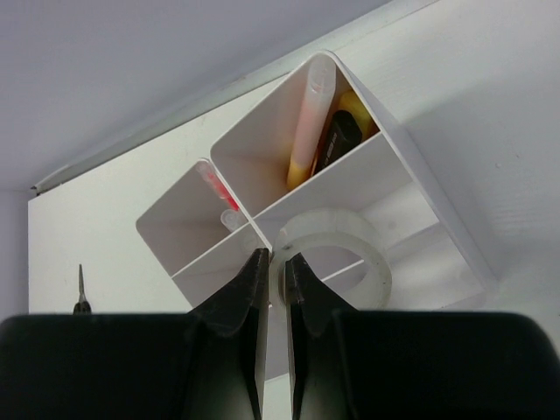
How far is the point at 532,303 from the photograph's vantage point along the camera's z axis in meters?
0.221

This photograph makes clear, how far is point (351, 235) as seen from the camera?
0.134m

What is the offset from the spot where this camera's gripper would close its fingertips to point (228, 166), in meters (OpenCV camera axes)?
(-0.031, -0.047, 0.070)

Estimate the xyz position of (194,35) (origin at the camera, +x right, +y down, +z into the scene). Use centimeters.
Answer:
(-8.0, -16.7, 33.1)

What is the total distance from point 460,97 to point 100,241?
0.553 meters

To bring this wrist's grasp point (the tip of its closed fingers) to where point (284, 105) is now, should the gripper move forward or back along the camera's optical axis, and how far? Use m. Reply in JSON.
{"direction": "forward", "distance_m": 0.046}

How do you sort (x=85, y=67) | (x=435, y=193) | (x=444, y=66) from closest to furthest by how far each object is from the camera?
(x=435, y=193), (x=444, y=66), (x=85, y=67)

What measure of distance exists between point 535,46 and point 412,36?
0.281ft

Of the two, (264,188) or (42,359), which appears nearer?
(42,359)

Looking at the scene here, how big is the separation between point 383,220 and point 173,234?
171mm

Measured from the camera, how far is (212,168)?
0.218m

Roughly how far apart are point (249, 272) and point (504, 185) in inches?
8.20

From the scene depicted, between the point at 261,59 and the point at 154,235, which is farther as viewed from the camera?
the point at 261,59

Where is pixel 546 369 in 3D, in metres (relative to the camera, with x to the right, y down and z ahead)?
(0.023, 0.014, 0.030)

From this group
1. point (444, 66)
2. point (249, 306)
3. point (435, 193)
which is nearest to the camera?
point (249, 306)

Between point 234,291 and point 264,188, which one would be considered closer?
point 234,291

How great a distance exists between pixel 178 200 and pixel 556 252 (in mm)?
253

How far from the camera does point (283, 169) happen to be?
10.07 inches

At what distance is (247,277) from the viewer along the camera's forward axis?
0.107 m

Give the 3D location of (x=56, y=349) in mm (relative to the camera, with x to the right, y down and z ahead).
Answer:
(-20, 13, 32)

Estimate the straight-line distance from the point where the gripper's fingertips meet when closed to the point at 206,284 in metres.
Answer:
0.152

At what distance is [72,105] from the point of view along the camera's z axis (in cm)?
44.0

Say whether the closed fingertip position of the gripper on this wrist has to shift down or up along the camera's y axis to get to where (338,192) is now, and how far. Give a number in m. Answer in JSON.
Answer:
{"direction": "up", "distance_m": 0.031}

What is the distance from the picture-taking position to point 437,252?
0.832 feet

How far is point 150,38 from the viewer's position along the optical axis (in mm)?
326

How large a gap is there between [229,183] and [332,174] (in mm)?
64

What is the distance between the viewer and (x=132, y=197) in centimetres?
51.6
